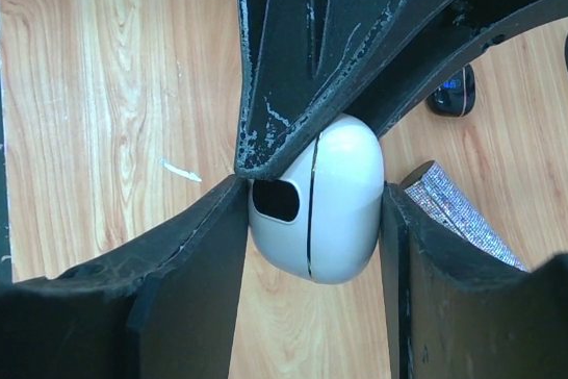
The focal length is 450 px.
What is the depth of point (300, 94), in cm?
12.4
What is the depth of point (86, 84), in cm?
32.0
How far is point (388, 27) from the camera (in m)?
0.11
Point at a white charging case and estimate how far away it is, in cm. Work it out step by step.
Position in the image: (315, 208)
Edge pixels: (265, 257), (383, 170)
Size in the image = sqrt((383 - 265)^2 + (257 - 170)^2) = 147 px
Actual size: about 4.4 cm
Distance from the camera = focal length * actual size / size in the image = 450 * 4.4 / 147 = 13.5 cm
